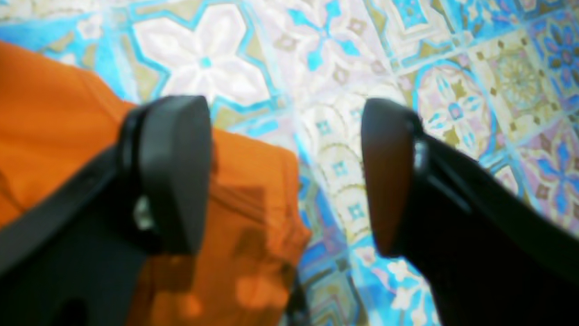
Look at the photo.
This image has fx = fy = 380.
From the viewpoint of this photo, point (353, 300) is 9.1 inches away.
Measured from the camera, point (357, 292) is 9.2 inches away.
Measured from the camera, the closer of point (140, 148) and point (35, 5) is point (140, 148).
The vector from point (140, 148) to point (357, 292) has a length of 7.4 inches.
The vector from point (313, 21) to point (35, 5) has a length of 6.5 inches.
From the viewpoint of this photo, point (65, 198) is 2.9 inches away.
The picture puts point (463, 87) at a depth of 12.4 inches.
